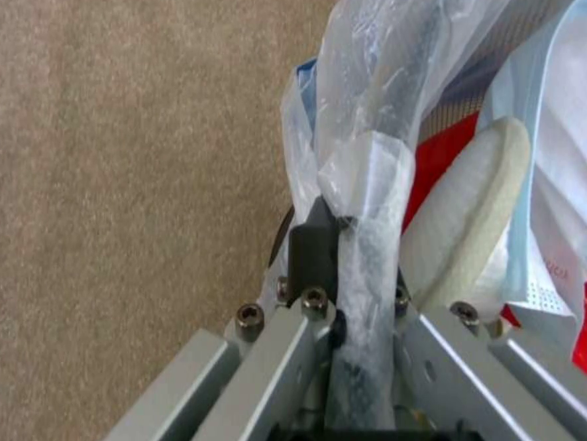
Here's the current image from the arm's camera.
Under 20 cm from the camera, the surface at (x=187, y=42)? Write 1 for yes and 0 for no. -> 0
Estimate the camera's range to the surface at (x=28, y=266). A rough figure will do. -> Roughly 34 cm.
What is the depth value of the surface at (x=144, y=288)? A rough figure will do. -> I'd say 36 cm.
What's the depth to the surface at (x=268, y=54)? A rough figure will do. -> It's roughly 45 cm from the lens.
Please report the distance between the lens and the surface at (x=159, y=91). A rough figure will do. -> Estimated at 41 cm.
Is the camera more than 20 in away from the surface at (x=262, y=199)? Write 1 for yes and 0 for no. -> 0
